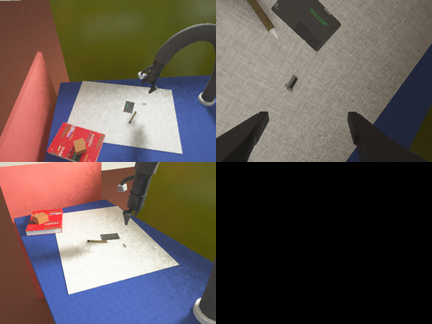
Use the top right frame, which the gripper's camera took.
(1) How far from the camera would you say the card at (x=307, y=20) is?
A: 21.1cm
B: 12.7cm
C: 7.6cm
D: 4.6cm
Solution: A
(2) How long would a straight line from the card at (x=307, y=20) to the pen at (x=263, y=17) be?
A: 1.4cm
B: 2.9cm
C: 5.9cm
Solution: C
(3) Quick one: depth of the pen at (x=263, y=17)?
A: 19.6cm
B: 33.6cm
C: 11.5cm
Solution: A
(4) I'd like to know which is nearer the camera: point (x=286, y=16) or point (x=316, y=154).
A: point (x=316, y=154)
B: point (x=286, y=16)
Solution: B
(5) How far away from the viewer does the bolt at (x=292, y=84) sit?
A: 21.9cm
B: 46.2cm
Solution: A
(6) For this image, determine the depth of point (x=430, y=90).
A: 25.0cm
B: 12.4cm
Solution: A
